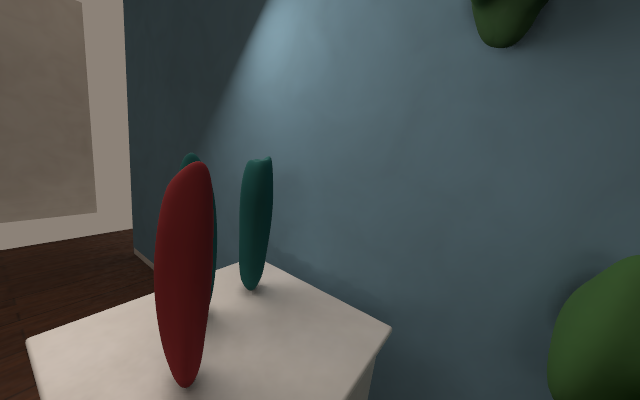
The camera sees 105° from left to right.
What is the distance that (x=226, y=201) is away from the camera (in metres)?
1.828

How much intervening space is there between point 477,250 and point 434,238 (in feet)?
0.498

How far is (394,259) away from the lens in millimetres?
1119

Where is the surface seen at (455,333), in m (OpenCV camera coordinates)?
(0.548, 0.540, 1.002)

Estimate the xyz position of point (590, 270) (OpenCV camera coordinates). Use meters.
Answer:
(0.829, 0.216, 0.758)

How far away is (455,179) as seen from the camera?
0.945 metres

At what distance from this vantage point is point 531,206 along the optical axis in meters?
0.823

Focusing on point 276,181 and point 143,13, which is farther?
point 143,13

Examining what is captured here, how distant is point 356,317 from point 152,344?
73.7cm

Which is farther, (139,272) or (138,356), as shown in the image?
(139,272)

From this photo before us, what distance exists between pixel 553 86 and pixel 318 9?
1037 mm

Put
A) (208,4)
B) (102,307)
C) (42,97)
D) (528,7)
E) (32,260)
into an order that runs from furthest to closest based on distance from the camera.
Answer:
(42,97), (32,260), (102,307), (208,4), (528,7)

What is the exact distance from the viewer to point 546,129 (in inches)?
30.82

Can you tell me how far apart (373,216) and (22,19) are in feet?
17.195

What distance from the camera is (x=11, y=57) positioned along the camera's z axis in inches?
127.34

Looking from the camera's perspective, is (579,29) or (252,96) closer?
(579,29)

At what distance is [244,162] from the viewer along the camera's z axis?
65.42 inches

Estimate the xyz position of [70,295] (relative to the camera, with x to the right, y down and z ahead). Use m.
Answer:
(-2.243, 0.859, 2.224)

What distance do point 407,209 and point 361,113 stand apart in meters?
0.483

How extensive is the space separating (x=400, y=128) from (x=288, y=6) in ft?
3.048

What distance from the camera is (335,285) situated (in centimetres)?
132.7

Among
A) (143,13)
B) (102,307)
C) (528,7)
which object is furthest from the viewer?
(143,13)

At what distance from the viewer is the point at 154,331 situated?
848mm
